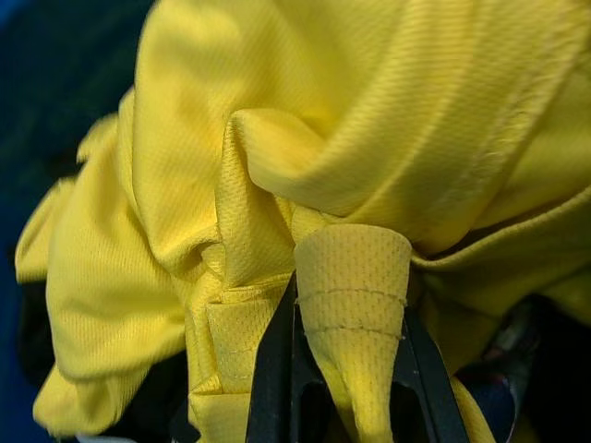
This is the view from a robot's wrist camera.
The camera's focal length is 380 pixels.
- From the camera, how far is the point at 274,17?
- 3 in or so.
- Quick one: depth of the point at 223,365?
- That's 4 in.
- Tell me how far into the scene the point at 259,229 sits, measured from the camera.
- That's 4 in.
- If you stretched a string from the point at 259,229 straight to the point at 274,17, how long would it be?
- The distance is about 2 in.
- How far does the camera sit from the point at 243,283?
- Maybe 4 in.
